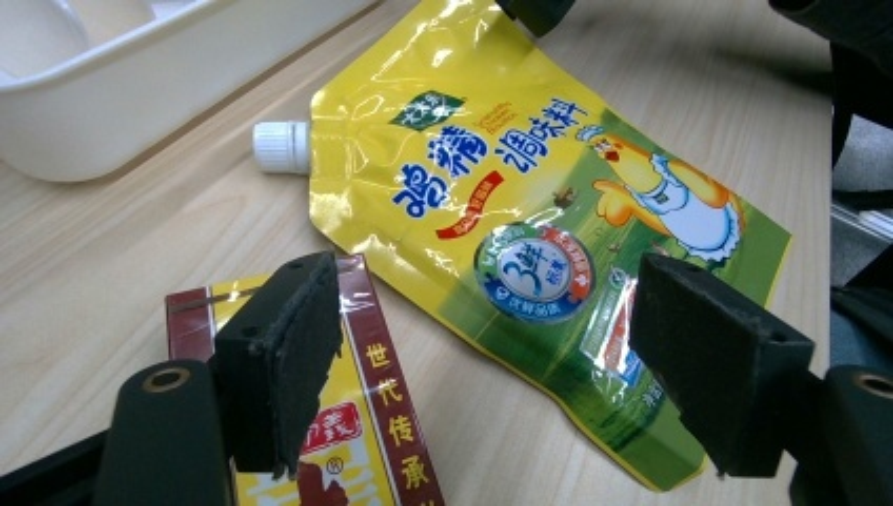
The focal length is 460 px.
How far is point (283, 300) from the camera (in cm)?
7.5
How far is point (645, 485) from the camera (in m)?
0.148
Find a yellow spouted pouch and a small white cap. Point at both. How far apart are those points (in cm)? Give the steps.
Yellow spouted pouch: at (500, 195), depth ≈ 17.9 cm
Small white cap: at (281, 135), depth ≈ 17.8 cm
Offset in the image plane ≈ 8.9 cm
Depth offset = 17.9 - 17.8 = 0.1 cm
Distance = √(offset in the image plane² + depth offset²) = √(8.9² + 0.1²) = 8.9 cm
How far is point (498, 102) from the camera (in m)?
0.210
